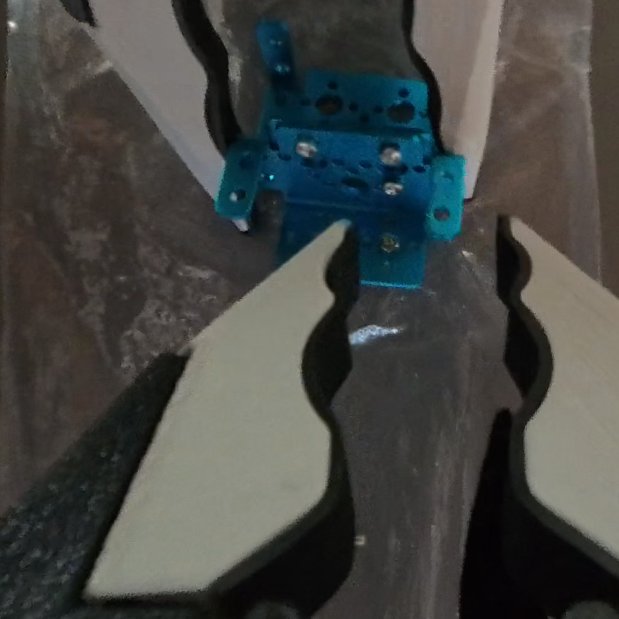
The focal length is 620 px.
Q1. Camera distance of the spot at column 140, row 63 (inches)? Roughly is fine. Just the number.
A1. 6

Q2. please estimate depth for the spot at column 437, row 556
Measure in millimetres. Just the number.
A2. 176

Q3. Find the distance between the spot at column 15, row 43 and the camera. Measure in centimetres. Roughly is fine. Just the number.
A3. 20

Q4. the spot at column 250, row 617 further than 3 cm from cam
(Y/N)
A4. Y.

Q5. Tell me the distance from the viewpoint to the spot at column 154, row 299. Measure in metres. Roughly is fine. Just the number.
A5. 0.19

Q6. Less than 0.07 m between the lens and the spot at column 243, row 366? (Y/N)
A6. N.

